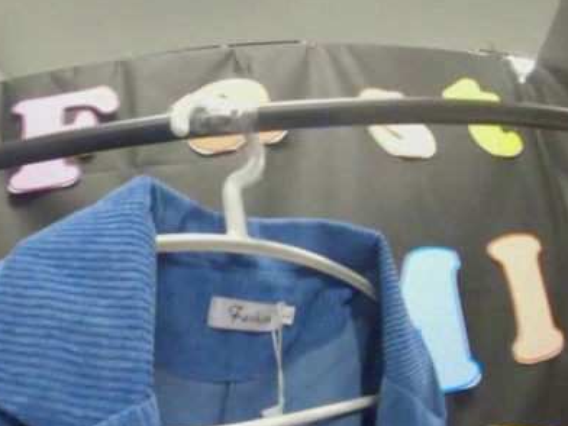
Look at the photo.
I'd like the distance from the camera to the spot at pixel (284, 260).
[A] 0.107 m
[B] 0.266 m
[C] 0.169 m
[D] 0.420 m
B
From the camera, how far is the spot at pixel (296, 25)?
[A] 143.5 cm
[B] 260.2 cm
B
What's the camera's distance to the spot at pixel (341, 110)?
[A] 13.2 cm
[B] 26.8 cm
B
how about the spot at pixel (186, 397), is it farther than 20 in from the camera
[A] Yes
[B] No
B
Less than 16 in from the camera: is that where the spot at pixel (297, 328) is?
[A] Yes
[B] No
A
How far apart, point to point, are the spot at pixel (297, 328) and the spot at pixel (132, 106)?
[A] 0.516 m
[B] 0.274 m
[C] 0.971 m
C
